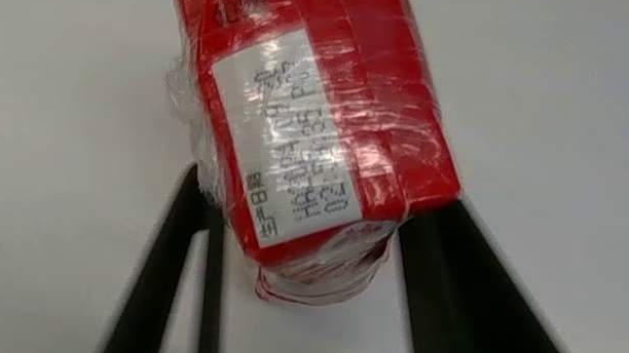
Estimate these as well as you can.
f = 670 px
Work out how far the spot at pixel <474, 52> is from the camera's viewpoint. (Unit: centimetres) 20.8 cm
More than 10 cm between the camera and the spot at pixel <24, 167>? yes
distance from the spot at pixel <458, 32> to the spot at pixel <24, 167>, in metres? 0.136 m
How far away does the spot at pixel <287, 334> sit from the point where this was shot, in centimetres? 16.8 cm
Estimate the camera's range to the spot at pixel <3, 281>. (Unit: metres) 0.171 m
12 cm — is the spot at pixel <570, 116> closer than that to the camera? no
